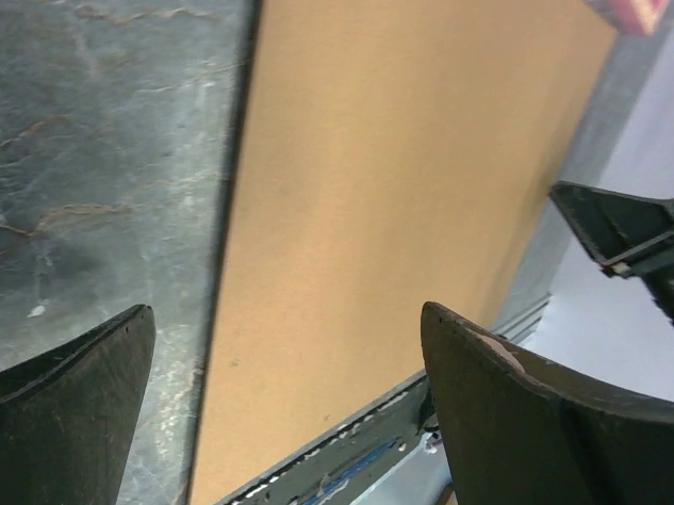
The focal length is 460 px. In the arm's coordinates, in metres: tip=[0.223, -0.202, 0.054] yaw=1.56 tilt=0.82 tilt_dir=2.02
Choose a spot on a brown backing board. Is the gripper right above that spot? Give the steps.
Brown backing board: pixel (421, 95)
Spot straight below the gripper: (203, 261)
Offset right in the picture ≈ 0.135 m
Offset up in the picture ≈ 0.041 m
Picture right, in the arm's axes = (cos(yaw), sin(yaw)) = (cos(1.56), sin(1.56)) = (0.011, 1.000)
Picture up, in the arm's axes = (-sin(yaw), cos(yaw)) = (-1.000, 0.011)
Move = offset right × picture right + offset up × picture up = 0.135 × (0.011, 1.000) + 0.041 × (-1.000, 0.011) = (-0.040, 0.135) m
New position = tip + move = (0.223, -0.202) + (-0.040, 0.135) = (0.183, -0.067) m
Distance to move = √((-0.040)² + 0.135²) = 0.141 m
Lined up (within 0.02 m)? 0.141 ≥ 0.02, so no
